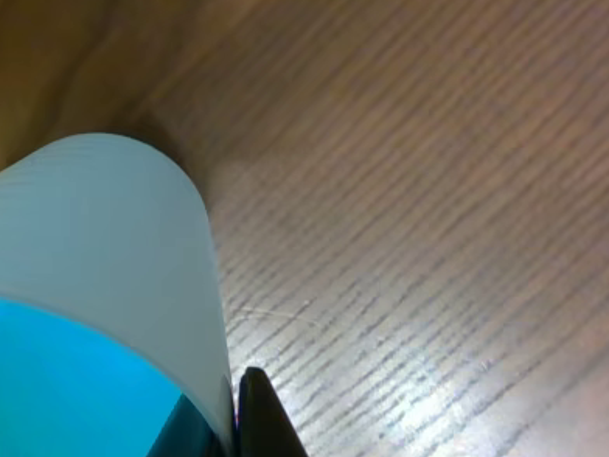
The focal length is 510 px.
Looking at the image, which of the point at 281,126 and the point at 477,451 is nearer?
the point at 281,126

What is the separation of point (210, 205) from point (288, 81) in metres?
0.043

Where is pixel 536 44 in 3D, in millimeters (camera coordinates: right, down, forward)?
(64, -51, 151)

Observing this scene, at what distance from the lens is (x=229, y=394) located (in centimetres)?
8.4

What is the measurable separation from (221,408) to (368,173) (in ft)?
0.312

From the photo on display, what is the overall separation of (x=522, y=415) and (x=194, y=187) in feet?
0.434

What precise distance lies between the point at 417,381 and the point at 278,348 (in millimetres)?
47

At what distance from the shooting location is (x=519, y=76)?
0.152 meters

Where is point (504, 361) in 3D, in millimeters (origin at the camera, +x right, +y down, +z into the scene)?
(63, 43, 174)

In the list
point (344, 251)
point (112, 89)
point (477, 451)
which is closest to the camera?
point (112, 89)

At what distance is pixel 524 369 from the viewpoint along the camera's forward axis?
0.176 metres

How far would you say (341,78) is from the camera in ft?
0.478

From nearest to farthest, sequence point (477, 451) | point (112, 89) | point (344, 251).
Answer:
1. point (112, 89)
2. point (344, 251)
3. point (477, 451)

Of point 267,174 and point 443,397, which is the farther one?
point 443,397

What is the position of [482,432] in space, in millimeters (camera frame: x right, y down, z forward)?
(59, 69, 180)

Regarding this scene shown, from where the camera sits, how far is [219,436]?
0.070 meters

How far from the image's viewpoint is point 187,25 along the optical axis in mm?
137

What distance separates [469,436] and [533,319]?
0.148ft

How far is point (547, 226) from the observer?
0.539 feet

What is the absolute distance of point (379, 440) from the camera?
6.95 inches

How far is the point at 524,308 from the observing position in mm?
170

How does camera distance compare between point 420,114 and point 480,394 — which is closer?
point 420,114

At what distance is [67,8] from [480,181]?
12.9cm
